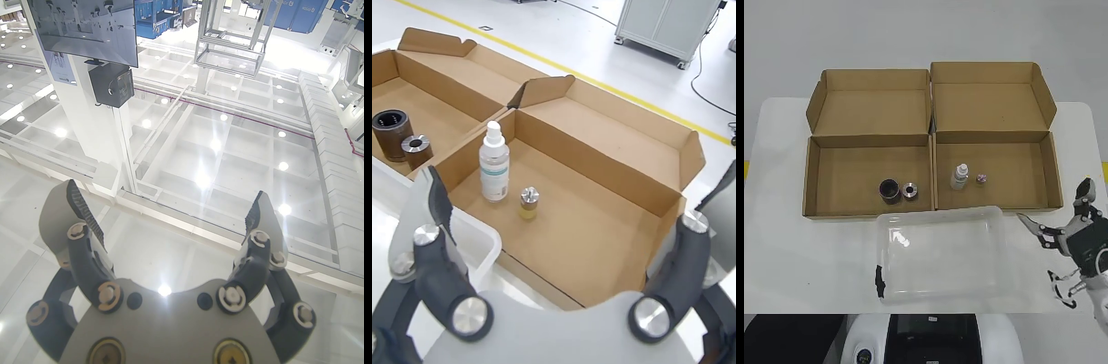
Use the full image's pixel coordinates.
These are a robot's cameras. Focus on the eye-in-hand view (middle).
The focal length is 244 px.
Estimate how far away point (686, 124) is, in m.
1.784
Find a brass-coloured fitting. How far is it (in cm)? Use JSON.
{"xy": [528, 201], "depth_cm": 33.8}
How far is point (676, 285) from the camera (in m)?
0.067
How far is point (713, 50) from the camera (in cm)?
330.2
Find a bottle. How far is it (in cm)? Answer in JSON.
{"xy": [494, 162], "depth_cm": 31.8}
